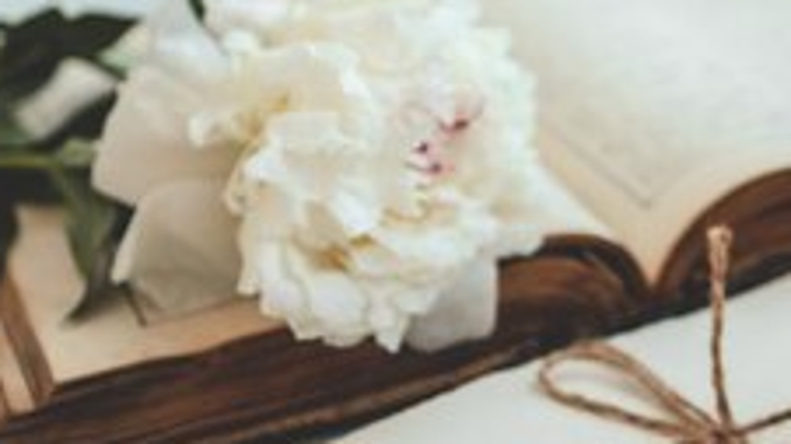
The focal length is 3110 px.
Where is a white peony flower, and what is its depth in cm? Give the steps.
Position in the image: (330, 159)
Edge pixels: (96, 162), (537, 159)
Span in the image = √((537 - 96)² + (162 - 159)²) = 441 px
Physical span ≈ 11.8 cm
Distance = focal length × physical span / span in the image = 3110 × 11.8 / 441 = 83.2 cm
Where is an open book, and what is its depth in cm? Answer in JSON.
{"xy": [621, 155], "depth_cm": 93.0}
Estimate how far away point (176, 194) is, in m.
0.84
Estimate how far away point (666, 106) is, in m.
0.94
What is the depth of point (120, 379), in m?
0.82
